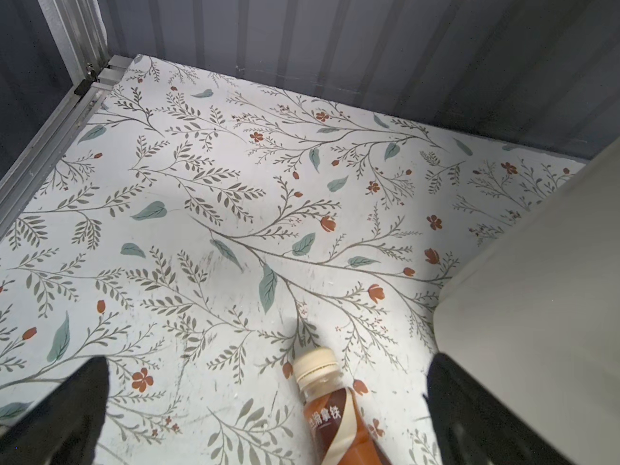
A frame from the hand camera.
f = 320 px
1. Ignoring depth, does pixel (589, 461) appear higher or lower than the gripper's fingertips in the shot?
In the shot, pixel (589, 461) appears lower than the gripper's fingertips.
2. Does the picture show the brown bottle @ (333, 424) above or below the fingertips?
The brown bottle @ (333, 424) appears below the fingertips in the picture.
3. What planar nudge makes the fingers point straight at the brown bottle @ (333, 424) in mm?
Approximately 44 mm to the right and 128 mm down.
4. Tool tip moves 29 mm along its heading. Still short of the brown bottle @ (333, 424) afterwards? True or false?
True.
